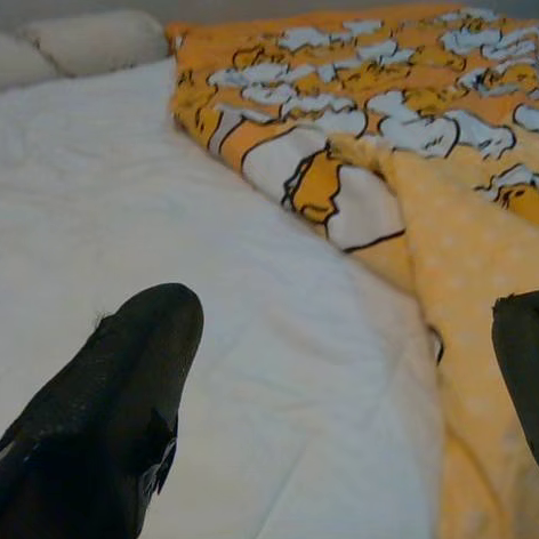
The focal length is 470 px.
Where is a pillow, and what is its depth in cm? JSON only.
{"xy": [102, 42], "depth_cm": 97.7}
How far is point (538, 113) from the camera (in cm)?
63.6
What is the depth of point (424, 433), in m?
0.294
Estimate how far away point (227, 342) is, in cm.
36.2
